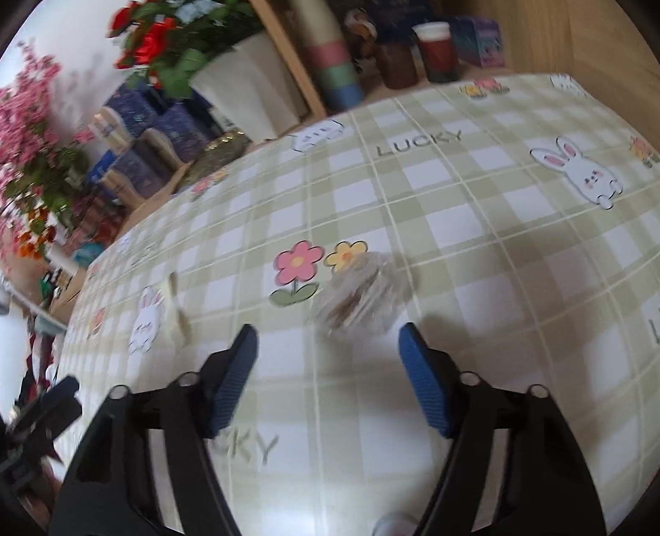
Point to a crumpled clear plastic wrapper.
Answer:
(357,295)

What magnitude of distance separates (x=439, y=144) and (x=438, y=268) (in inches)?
5.42

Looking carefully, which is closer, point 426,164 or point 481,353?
point 481,353

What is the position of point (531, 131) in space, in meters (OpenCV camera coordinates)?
(0.208, -0.139, 0.177)

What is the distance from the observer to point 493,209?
15.4cm

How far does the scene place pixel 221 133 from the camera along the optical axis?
0.60 metres

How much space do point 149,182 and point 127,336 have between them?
535mm

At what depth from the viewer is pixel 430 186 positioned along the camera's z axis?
188 mm

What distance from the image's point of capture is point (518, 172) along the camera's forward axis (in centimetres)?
16.0

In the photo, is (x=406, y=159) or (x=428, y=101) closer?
(x=406, y=159)

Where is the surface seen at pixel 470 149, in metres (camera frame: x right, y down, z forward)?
(0.129, -0.108, 0.194)

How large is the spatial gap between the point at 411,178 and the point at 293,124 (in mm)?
309

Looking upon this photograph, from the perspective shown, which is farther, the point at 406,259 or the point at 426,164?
the point at 426,164

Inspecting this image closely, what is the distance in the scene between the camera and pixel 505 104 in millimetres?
213

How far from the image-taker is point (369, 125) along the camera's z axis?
0.895 feet

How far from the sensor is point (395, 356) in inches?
5.20

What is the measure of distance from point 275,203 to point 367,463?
23.3 cm

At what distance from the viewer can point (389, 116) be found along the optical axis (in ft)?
0.89
